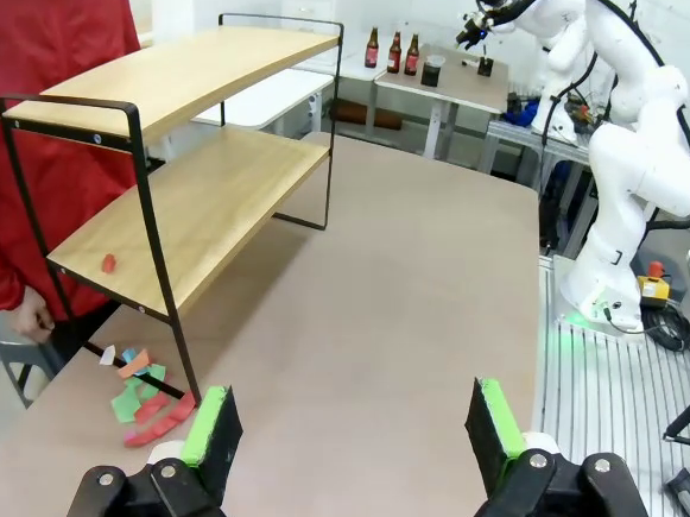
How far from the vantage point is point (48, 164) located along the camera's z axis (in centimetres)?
54.5

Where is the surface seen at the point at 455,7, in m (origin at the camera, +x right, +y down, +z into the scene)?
(0.868, -1.962, 2.908)

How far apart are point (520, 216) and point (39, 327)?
989 millimetres

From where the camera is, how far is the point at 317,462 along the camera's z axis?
43.8cm

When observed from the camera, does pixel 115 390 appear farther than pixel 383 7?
No

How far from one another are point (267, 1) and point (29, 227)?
6.944 feet

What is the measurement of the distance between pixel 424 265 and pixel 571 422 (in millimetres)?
387

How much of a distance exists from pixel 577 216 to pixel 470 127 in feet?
5.584

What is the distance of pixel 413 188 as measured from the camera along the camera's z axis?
91.8 cm

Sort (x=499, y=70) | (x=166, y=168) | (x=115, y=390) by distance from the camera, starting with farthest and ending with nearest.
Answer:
1. (x=499, y=70)
2. (x=166, y=168)
3. (x=115, y=390)

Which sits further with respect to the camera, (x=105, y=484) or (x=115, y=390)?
(x=115, y=390)

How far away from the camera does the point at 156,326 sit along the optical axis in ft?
1.849

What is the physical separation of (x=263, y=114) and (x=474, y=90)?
4.062ft

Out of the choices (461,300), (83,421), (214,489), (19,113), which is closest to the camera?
(214,489)

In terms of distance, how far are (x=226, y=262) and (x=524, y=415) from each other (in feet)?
1.367

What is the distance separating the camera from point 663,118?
66.2 cm

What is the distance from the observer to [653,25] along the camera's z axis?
7.617ft

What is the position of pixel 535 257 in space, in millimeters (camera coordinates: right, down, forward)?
(363, -3, 771)

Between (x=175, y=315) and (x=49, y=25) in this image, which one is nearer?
(x=175, y=315)

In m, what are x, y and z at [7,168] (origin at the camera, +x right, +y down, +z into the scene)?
(-0.491, -0.135, 0.482)

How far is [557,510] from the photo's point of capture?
0.086m

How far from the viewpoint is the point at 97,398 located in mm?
460

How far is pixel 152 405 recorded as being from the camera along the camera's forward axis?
0.465m
